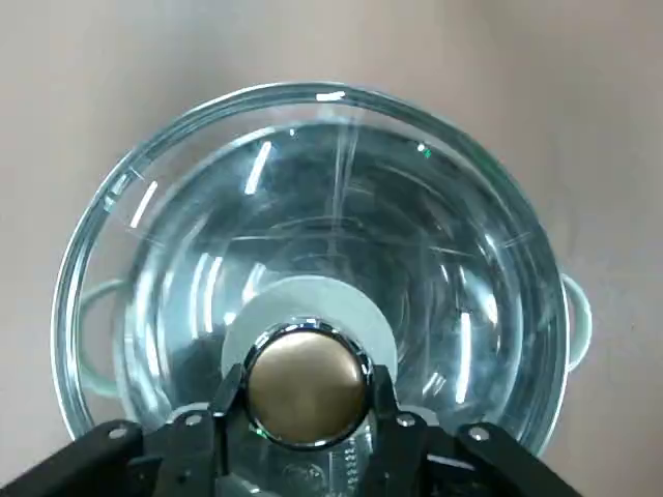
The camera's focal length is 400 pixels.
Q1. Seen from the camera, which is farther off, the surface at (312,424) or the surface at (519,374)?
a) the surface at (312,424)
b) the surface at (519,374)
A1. b)

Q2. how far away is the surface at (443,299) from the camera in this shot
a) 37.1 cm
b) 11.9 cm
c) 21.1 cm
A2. c)

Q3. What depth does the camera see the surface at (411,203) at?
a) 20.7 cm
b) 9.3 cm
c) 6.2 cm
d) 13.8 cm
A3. a)

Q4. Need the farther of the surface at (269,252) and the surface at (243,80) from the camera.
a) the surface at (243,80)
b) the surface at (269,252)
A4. a)

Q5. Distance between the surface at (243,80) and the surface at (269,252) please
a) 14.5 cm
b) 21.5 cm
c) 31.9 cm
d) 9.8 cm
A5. b)

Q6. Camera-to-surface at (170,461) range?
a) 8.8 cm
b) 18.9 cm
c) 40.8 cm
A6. a)

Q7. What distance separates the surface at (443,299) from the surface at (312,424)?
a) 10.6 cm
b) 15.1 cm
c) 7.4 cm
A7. a)

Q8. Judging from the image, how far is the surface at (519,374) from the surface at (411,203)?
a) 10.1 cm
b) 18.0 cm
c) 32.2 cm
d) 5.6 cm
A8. a)

